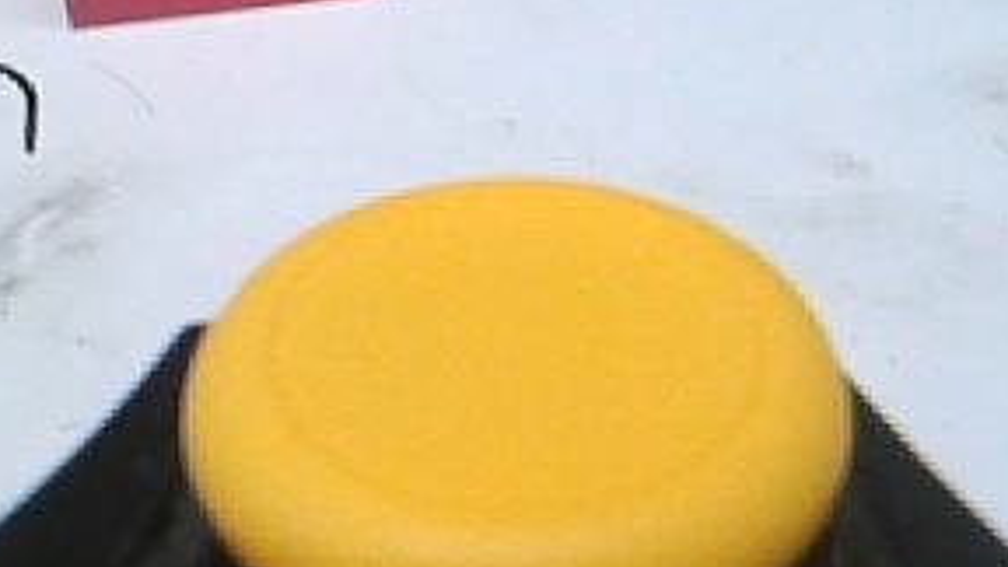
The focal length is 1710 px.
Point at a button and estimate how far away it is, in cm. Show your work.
Location: (516, 425)
Endpoints: (198, 485), (833, 358)
Size in the image = sqrt((833 - 198)^2 + (485 - 358)^2) = 648 px
Physical size ≈ 3.7 cm
Depth = focal length * physical size / size in the image = 1710 * 3.7 / 648 = 9.8 cm
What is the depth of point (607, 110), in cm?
29.3
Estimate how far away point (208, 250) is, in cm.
26.6
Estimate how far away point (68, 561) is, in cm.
8.5
